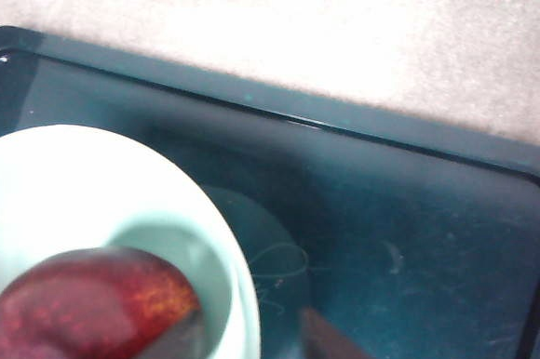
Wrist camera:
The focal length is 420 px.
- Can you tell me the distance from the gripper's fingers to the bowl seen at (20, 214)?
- 8.8 cm.
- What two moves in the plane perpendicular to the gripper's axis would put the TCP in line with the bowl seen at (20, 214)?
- 7.9 cm to the left; 2.2 cm up.
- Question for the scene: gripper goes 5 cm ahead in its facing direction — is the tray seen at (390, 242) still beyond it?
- No.
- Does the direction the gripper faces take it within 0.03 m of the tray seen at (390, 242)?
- No.
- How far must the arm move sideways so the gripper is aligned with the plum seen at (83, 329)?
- 4.4 cm to the left.
